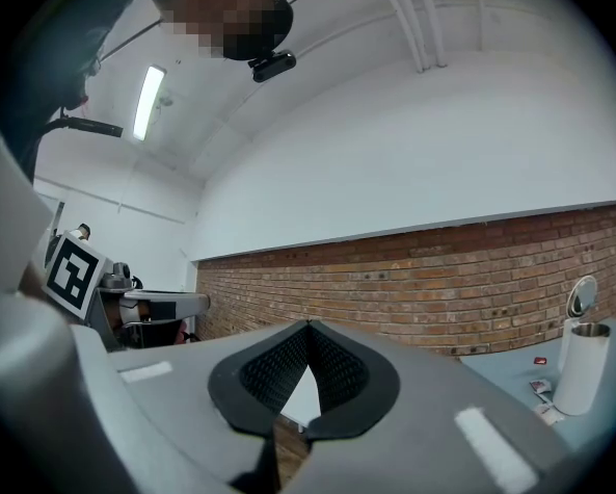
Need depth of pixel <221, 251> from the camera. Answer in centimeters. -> 170 cm
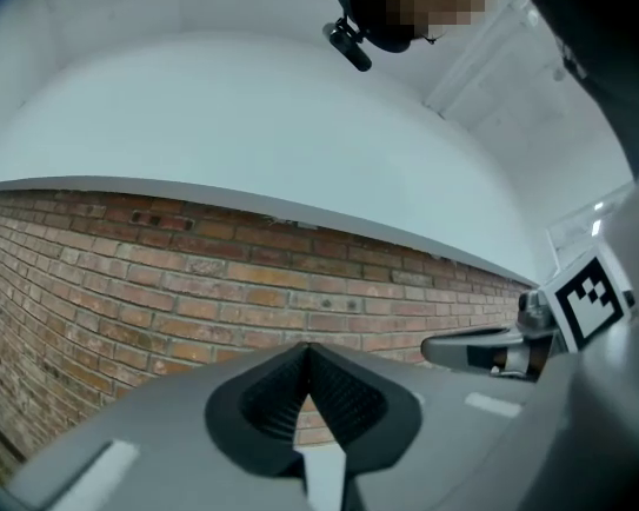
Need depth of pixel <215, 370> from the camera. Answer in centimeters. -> 6 cm
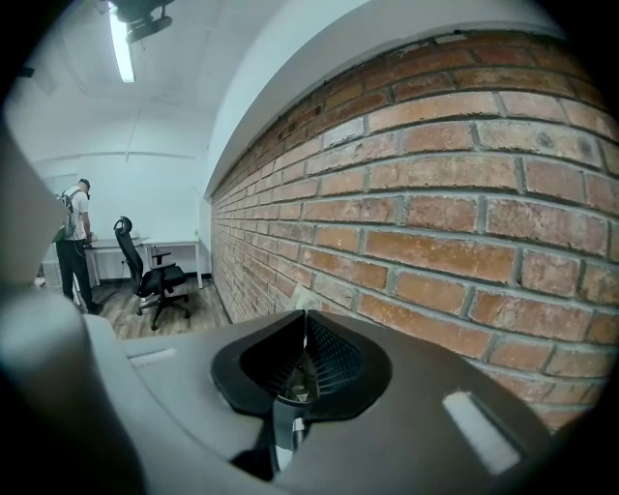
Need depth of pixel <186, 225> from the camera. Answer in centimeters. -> 196 cm
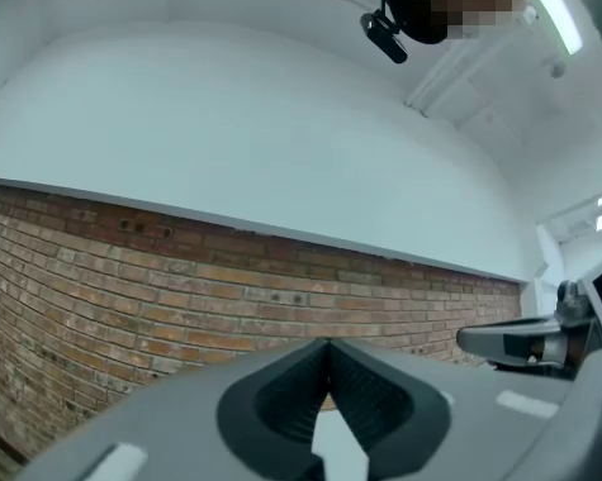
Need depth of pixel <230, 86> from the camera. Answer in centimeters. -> 78 cm
